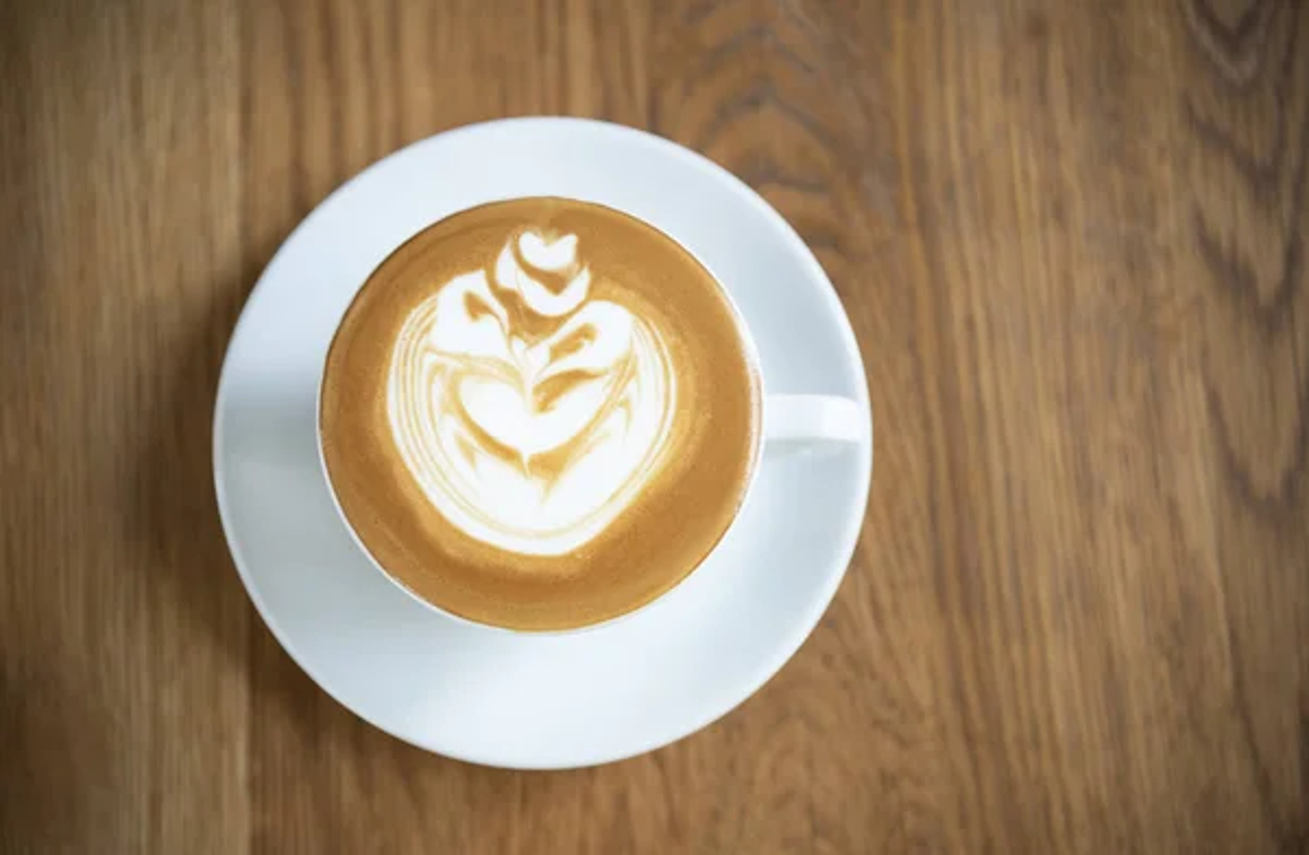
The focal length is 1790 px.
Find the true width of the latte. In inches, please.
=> 3.7 in.
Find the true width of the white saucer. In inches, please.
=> 5.9 in.
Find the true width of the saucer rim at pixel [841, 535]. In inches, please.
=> 6.0 in.
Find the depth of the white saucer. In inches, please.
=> 16.2 in.
